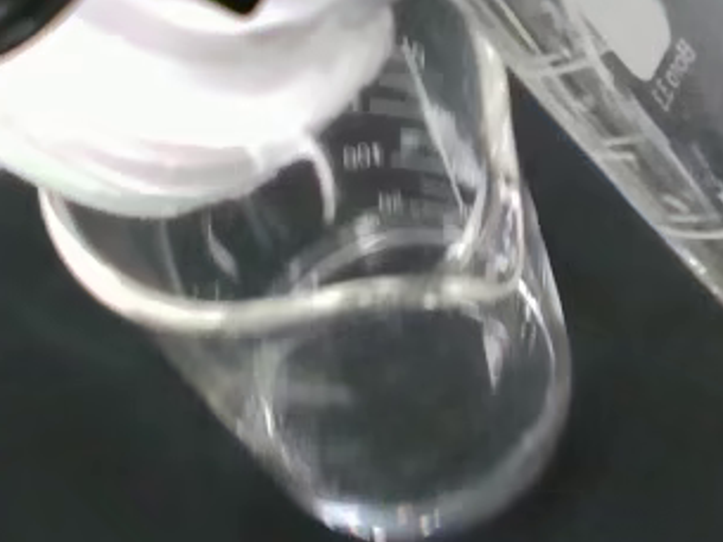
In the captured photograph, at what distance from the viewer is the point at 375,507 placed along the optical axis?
276mm

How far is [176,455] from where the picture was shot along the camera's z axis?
294 mm

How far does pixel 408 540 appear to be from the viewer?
0.272m

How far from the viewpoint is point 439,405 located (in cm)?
27.9

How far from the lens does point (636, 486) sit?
267 millimetres

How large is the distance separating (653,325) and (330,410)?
0.065 meters

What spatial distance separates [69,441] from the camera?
301 mm

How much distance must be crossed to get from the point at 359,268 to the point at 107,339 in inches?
2.18

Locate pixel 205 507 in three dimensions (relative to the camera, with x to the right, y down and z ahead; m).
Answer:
(-0.031, 0.047, 0.286)

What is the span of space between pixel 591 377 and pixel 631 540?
1.34 inches

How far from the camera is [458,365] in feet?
0.919

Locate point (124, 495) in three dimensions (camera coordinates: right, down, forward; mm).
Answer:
(-47, 45, 292)

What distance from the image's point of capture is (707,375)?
274 mm

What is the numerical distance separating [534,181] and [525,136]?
1.2 centimetres

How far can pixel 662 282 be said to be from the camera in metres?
0.285

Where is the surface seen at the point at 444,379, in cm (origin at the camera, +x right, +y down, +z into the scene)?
(1.6, 2.1, 28.0)

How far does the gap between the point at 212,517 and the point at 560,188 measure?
0.098 m

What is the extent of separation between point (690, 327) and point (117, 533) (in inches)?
4.71
